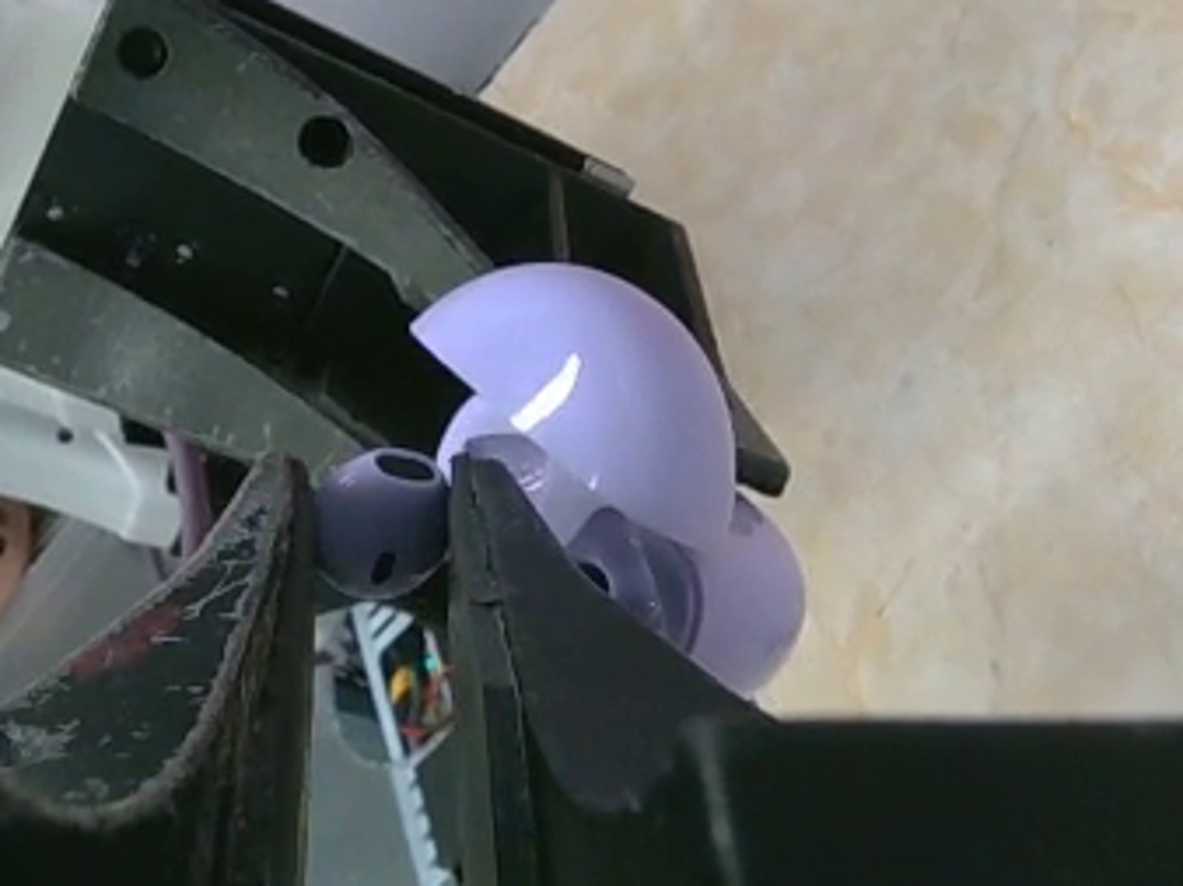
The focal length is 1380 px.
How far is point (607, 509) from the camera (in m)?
0.134
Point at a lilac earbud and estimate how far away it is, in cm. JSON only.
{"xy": [379, 509], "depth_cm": 13.9}
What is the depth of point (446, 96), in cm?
23.2
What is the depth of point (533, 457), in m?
0.140
